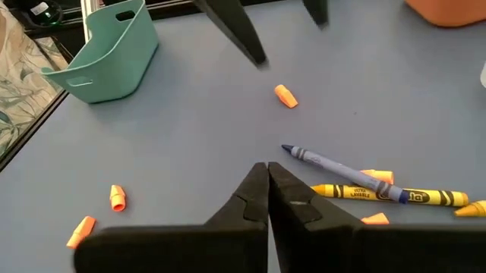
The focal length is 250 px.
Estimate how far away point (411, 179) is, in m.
0.163
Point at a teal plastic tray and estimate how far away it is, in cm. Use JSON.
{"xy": [102, 76], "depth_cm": 27.9}
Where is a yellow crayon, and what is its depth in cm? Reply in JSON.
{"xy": [422, 196], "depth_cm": 14.9}
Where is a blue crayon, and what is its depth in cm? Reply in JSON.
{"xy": [387, 189], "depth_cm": 15.4}
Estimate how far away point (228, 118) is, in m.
0.243
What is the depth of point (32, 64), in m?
1.610
